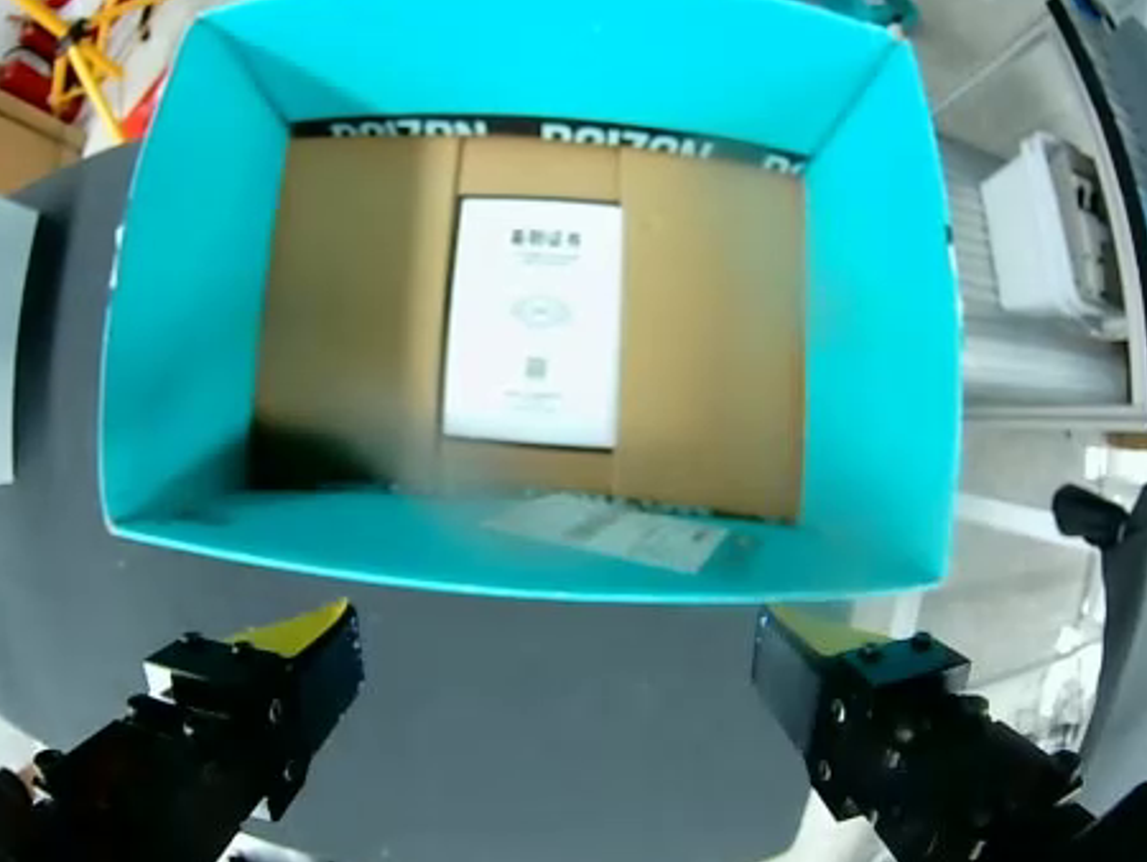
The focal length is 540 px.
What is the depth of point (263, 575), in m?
0.348
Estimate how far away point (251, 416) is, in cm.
33.4
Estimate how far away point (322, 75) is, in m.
0.265
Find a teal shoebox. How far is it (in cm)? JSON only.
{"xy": [513, 549], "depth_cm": 23.5}
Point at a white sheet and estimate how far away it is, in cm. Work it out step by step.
Position in the image: (539, 320)
Edges: (526, 446), (545, 199)
Size in pixels = √((545 − 526)² + (446 − 199)²) = 248 px
Physical size ≈ 16.6 cm
Distance from the camera = focal length × physical size / size in pixels = 540 × 16.6 / 248 = 36.1 cm
